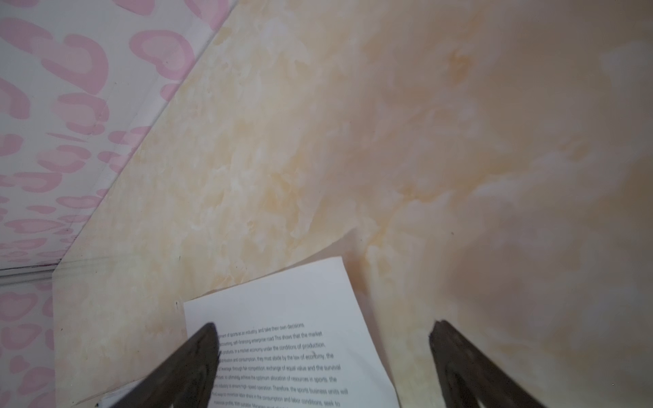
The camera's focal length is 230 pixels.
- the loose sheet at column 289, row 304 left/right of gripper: left
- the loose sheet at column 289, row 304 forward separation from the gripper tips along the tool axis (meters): 0.054
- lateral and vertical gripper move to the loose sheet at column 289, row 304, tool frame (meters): 0.023 left / 0.045 down
